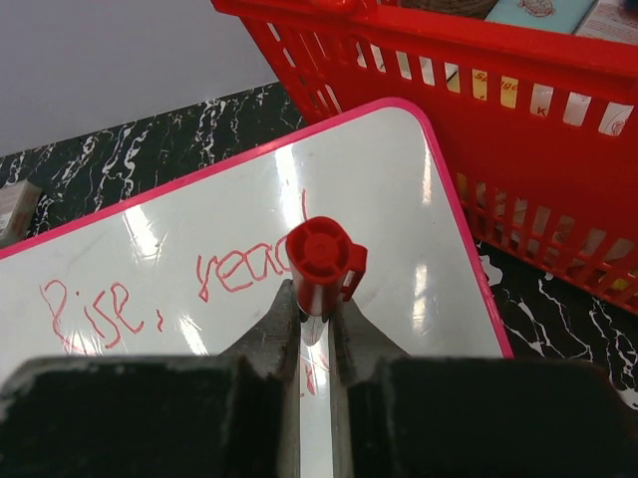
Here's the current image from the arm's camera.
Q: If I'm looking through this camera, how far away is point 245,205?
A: 25.0 cm
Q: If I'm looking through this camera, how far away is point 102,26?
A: 51.9 cm
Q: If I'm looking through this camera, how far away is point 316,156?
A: 24.3 cm
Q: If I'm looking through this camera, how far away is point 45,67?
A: 57.3 cm
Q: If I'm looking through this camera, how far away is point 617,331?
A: 29.6 cm
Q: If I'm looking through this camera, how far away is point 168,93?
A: 61.2 cm
